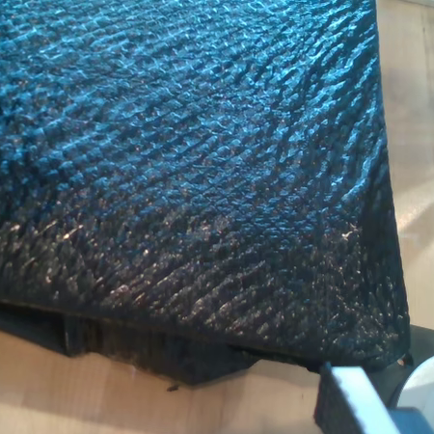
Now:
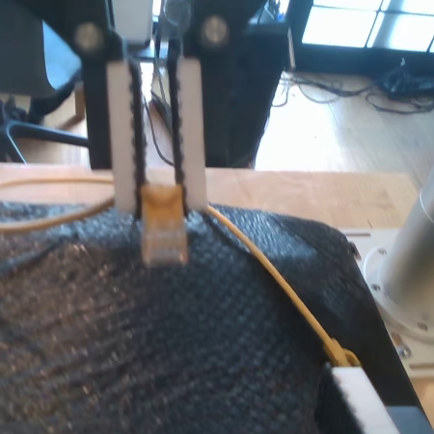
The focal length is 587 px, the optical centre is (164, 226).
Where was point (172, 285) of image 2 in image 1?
out of view
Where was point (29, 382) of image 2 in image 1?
out of view
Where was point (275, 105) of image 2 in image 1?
out of view
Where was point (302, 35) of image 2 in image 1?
out of view
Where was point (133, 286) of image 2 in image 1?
out of view
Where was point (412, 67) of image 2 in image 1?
out of view
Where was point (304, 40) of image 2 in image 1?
out of view
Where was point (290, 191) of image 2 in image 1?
out of view
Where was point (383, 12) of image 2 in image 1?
out of view
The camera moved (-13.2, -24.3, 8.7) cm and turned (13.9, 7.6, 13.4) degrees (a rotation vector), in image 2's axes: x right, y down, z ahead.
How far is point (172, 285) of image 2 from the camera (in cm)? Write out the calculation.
Same point in image 1: out of view, so can't triangulate
Depth: about 49.5 cm
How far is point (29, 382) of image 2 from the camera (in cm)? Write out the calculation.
Same point in image 1: out of view, so can't triangulate
Depth: about 42.4 cm
